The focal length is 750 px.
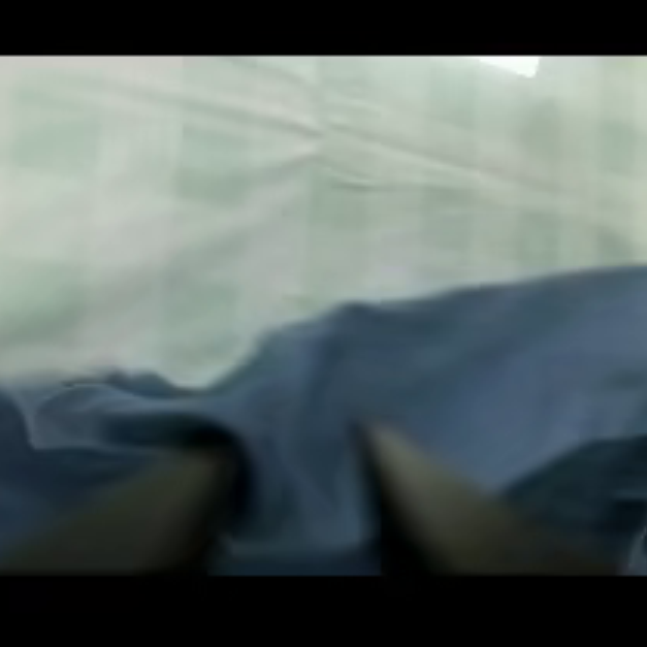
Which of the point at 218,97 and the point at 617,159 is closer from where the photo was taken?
the point at 218,97

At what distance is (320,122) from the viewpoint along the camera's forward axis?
416mm

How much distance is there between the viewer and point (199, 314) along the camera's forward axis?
0.370m

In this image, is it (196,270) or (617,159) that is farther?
(617,159)

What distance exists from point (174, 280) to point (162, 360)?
0.040 metres

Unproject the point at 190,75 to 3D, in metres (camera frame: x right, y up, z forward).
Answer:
(-0.067, 0.126, 0.376)

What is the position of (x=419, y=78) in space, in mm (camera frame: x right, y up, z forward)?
(58, 149, 455)

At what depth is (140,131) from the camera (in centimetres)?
36.1

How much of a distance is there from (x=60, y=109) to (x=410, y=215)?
0.204 meters

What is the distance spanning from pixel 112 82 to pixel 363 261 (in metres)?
0.163

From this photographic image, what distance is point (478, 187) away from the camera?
47.5 centimetres

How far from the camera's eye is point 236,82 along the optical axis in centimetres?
39.0

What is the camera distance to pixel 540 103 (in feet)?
1.671

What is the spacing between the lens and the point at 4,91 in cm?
33.2

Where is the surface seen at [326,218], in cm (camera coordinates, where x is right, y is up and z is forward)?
(0.2, 5.8, 41.3)

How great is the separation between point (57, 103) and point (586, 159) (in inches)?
14.27

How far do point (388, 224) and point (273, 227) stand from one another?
0.248ft

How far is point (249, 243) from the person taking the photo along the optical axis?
38.7cm

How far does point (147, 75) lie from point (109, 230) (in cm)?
8.1

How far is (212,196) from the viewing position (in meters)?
0.378
